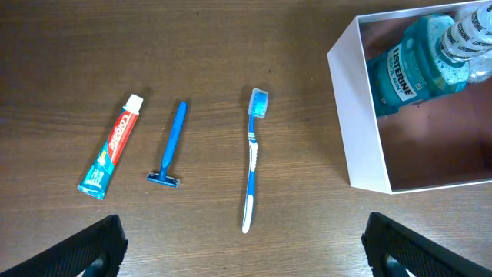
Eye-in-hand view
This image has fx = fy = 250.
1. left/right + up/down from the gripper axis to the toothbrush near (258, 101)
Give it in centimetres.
Aligning the claw with the toothbrush near (258, 101) in the gripper's frame takes 1.6cm right and 2.9cm down.
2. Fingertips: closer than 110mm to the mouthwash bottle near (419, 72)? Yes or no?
No.
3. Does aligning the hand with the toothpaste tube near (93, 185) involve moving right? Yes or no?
No.
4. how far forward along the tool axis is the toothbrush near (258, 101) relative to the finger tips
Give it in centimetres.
About 25.1cm.
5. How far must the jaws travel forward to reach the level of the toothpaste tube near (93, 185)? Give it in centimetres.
Roughly 18.9cm ahead of the tips.
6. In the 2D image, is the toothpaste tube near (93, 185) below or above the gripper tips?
In the 2D image, the toothpaste tube near (93, 185) is above the gripper tips.
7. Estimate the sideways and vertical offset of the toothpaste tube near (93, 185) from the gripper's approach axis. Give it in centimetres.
It's 19.7cm left and 12.2cm down in the gripper's frame.
